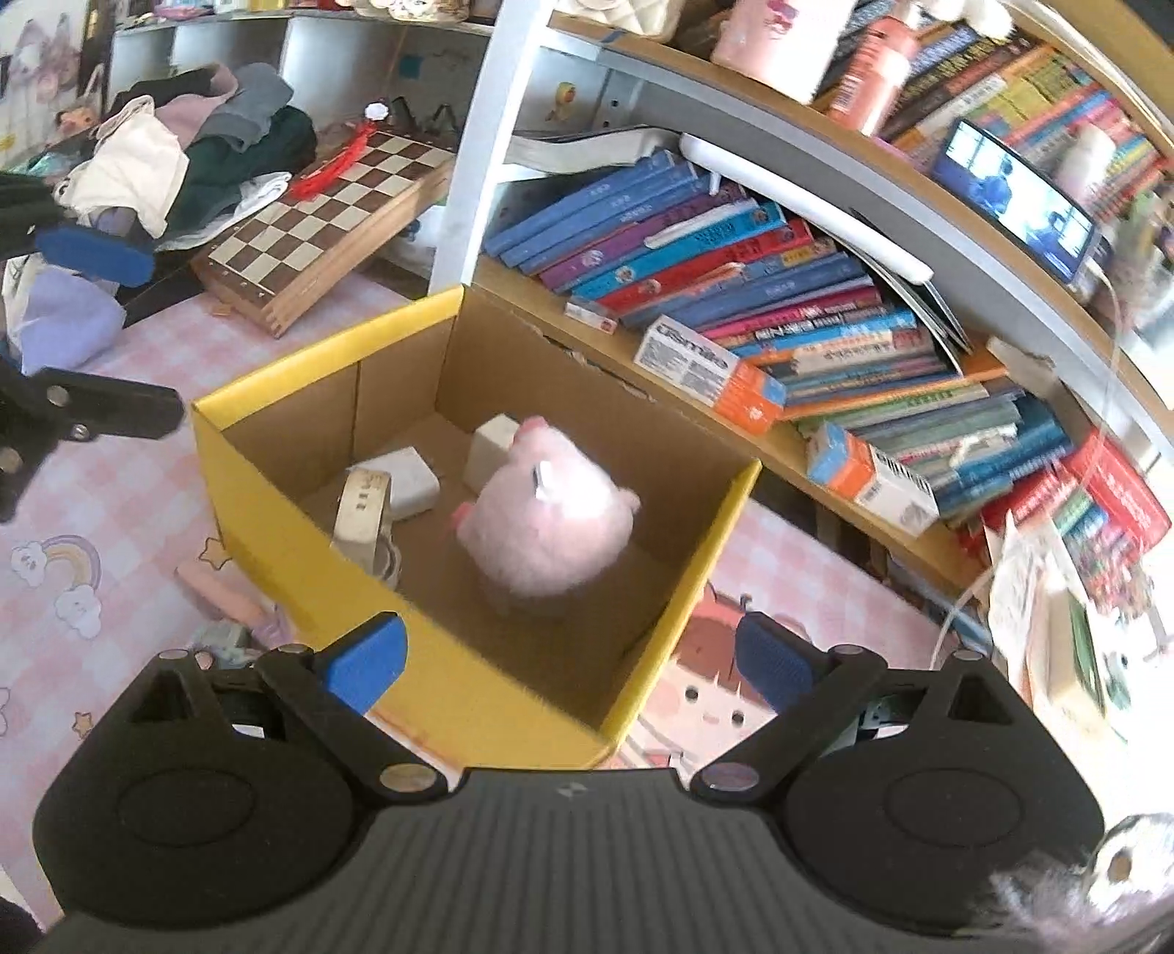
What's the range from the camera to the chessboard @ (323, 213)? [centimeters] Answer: roughly 44.9 centimeters
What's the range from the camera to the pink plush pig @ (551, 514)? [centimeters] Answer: roughly 24.7 centimeters
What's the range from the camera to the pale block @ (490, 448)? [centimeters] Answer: roughly 36.0 centimeters
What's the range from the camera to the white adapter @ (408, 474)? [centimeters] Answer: roughly 34.7 centimeters
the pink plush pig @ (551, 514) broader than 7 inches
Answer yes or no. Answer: no
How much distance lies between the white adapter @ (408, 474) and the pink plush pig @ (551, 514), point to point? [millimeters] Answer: roughly 140 millimeters
